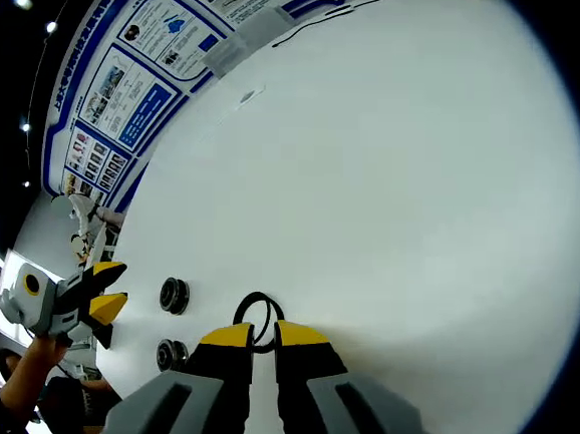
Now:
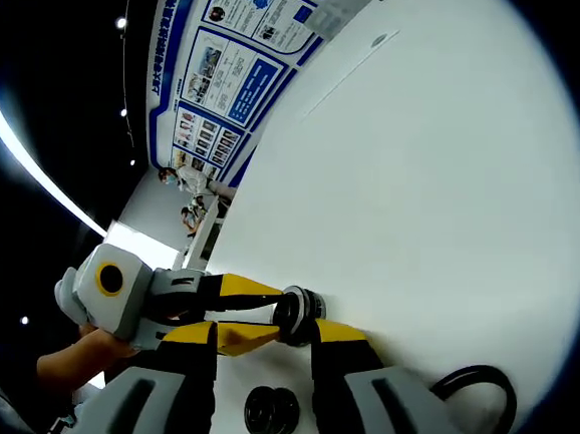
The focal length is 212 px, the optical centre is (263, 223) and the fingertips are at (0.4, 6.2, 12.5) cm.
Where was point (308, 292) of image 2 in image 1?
[180, 281]
